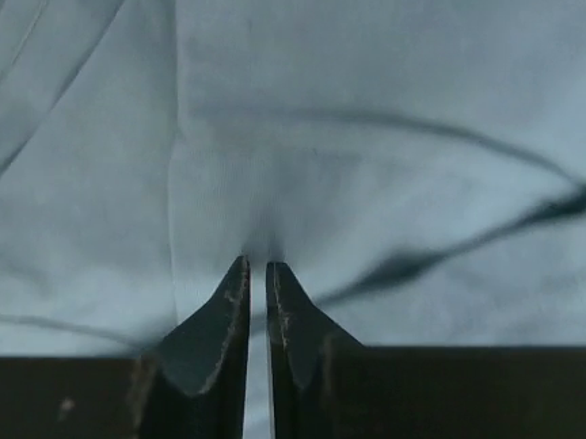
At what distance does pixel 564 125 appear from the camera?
14.5 cm

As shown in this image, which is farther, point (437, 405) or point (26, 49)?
point (26, 49)

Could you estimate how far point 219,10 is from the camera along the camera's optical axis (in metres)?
0.12

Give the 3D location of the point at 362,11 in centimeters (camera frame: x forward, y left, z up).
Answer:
(12.1, -1.6, 4.7)

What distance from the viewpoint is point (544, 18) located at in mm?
127

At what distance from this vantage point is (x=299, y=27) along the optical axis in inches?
4.78

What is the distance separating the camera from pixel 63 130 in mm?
130

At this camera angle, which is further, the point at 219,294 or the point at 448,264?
the point at 448,264

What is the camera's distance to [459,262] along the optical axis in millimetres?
172

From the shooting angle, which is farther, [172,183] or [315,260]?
[315,260]

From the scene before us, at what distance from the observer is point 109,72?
0.12m

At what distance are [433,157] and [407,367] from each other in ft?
0.39

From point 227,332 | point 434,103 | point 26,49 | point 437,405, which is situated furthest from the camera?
point 434,103

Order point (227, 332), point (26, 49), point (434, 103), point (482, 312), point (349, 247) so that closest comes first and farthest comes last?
point (227, 332) < point (26, 49) < point (434, 103) < point (349, 247) < point (482, 312)

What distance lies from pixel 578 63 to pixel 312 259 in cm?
8.8

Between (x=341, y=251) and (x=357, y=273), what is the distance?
0.039 feet

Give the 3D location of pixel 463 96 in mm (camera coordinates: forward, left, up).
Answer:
(137, -43, 31)

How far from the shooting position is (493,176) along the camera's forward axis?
0.15 meters

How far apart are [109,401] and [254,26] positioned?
0.10 meters

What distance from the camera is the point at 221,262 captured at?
6.29 inches

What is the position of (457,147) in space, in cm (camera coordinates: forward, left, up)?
(14.5, -4.4, 2.0)

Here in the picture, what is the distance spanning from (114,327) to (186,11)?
10.4 cm

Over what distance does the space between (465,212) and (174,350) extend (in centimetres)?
10.5
